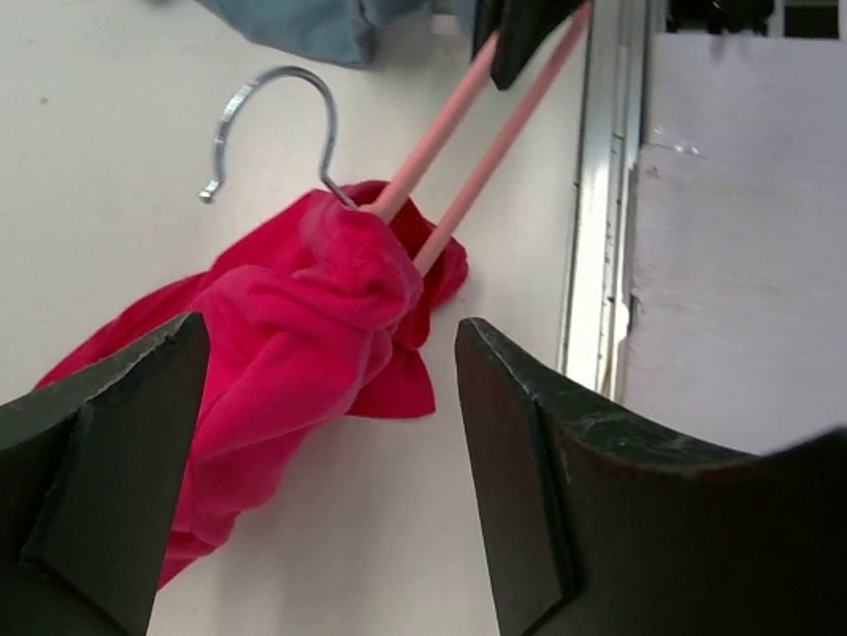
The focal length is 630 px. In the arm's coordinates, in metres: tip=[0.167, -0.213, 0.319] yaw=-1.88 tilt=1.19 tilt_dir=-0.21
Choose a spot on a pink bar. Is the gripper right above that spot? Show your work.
Pink bar: pixel (400, 187)
Spot straight below the gripper: (446, 408)
Error right in the picture ~ 0.005 m (measured parallel to the ground, though from here the point appears left of the landing spot)
Error up in the picture ~ 0.073 m
Picture right, in the arm's axes = (cos(yaw), sin(yaw)) = (cos(-1.88), sin(-1.88)) = (-0.304, -0.953)
Picture up, in the arm's axes = (-sin(yaw), cos(yaw)) = (0.953, -0.304)
Move = error right * picture right + error up * picture up = 0.005 * (-0.304, -0.953) + 0.073 * (0.953, -0.304) = (0.068, -0.027) m
Goal = tip + move = (0.167, -0.213) + (0.068, -0.027) = (0.235, -0.240) m
Distance to move = sqrt(0.068**2 + (-0.027)**2) = 0.073 m
Lined up (within 0.02 m)? 0.073 >= 0.02, so no
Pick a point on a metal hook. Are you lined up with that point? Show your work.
Metal hook: pixel (287, 72)
Spot straight below the gripper: (446, 408)
Error right in the picture ~ -0.123 m
Error up in the picture ~ 0.280 m
Picture right, in the arm's axes = (cos(yaw), sin(yaw)) = (cos(-1.88), sin(-1.88)) = (-0.304, -0.953)
Picture up, in the arm's axes = (-sin(yaw), cos(yaw)) = (0.953, -0.304)
Move = error right * picture right + error up * picture up = -0.123 * (-0.304, -0.953) + 0.280 * (0.953, -0.304) = (0.304, 0.032) m
Goal = tip + move = (0.167, -0.213) + (0.304, 0.032) = (0.471, -0.181) m
Distance to move = sqrt(0.304**2 + 0.032**2) = 0.306 m
Lined up (within 0.02 m)? 0.306 >= 0.02, so no
